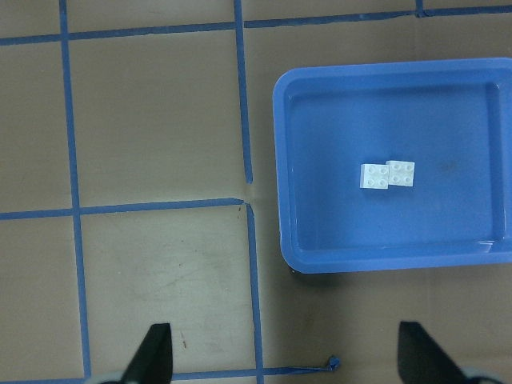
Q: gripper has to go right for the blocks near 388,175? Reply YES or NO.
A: YES
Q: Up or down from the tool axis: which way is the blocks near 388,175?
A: up
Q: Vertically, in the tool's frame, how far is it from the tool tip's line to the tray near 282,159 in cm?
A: 6.7 up
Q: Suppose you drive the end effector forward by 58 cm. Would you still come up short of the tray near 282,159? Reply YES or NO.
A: NO
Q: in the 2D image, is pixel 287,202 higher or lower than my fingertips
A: higher
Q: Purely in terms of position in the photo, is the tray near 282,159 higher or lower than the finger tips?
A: higher
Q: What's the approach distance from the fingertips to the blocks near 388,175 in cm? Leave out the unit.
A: 33.7
